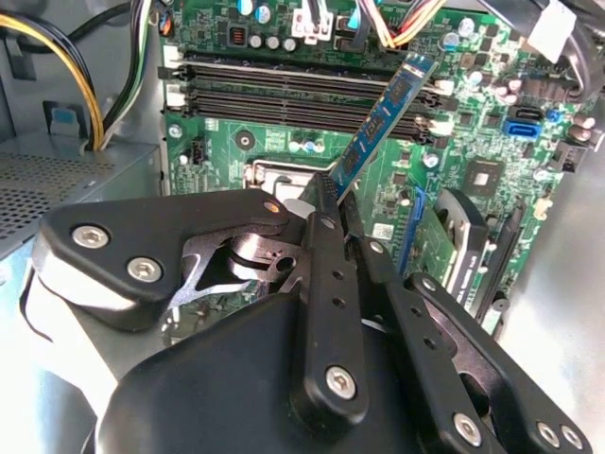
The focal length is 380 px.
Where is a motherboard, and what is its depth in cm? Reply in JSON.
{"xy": [269, 98], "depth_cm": 21.2}
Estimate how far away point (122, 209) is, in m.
0.083
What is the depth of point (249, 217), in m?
0.104
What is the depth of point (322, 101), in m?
0.214
